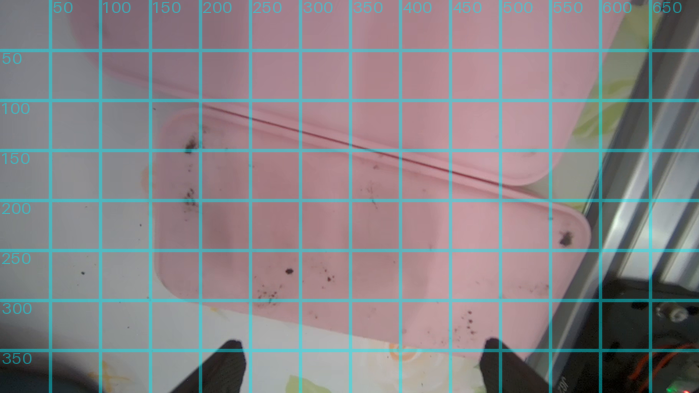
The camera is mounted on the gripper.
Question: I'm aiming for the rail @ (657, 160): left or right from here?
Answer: right

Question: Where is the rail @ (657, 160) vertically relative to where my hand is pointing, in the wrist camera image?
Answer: up by 45mm

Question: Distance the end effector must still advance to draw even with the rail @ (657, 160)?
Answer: ~70mm

